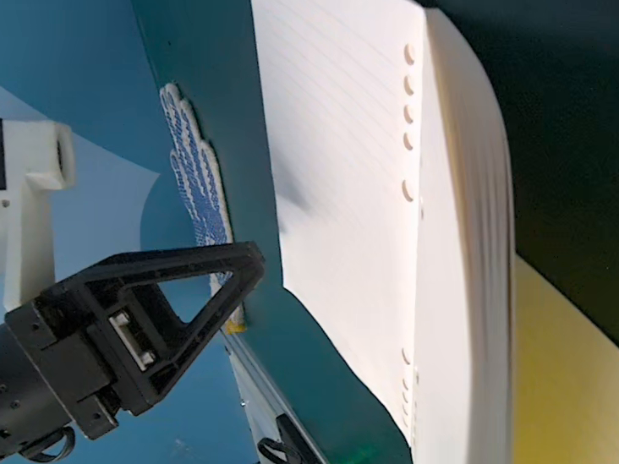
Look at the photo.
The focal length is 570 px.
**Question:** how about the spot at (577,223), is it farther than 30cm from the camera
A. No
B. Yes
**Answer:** A

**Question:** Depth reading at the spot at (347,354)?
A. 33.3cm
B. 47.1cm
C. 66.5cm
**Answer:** A

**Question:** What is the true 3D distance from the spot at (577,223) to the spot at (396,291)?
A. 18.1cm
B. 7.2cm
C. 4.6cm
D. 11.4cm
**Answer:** D

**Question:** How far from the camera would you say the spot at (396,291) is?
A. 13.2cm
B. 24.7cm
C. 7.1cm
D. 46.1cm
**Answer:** B

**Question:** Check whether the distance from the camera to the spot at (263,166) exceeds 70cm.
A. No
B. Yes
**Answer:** A

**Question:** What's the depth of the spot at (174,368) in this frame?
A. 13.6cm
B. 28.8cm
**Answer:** B

